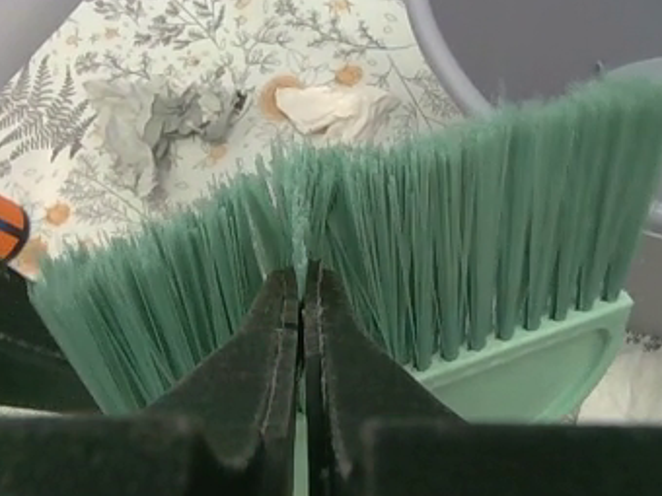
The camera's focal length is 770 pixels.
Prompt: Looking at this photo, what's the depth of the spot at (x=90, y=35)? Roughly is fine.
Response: Its depth is about 68 cm.

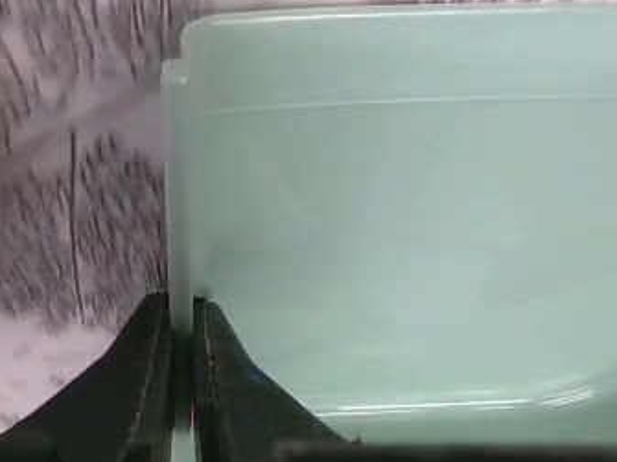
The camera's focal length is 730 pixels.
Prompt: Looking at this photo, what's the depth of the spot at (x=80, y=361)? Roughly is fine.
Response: Its depth is about 16 cm.

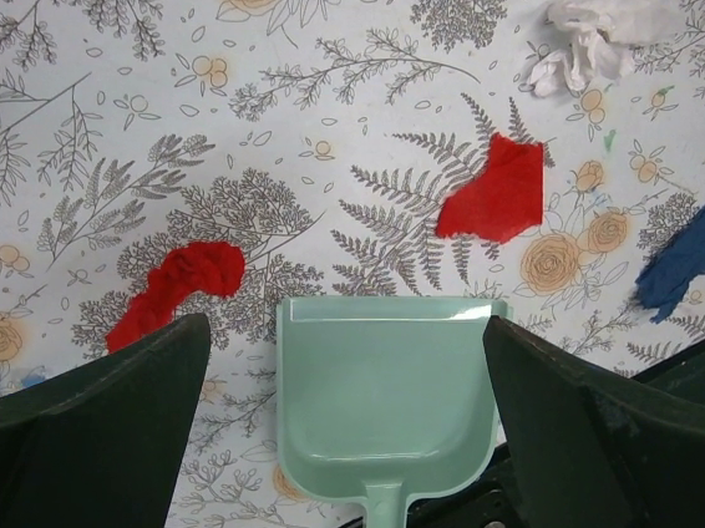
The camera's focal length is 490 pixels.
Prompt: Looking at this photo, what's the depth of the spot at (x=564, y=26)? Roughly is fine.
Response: Its depth is about 26 cm.

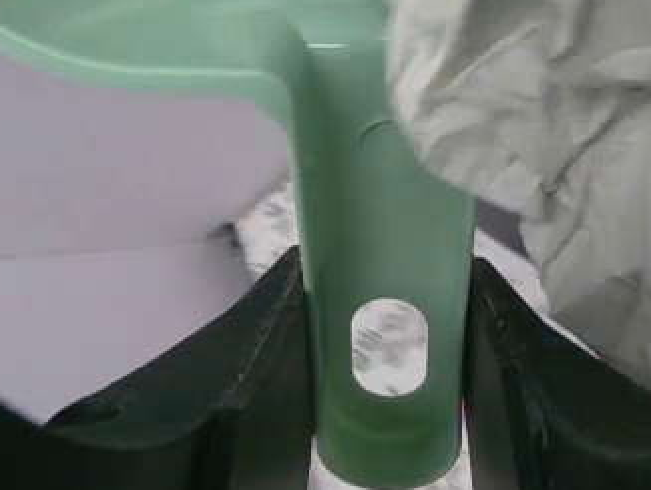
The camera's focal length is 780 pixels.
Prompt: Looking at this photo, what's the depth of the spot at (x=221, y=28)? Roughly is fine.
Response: Its depth is about 11 cm.

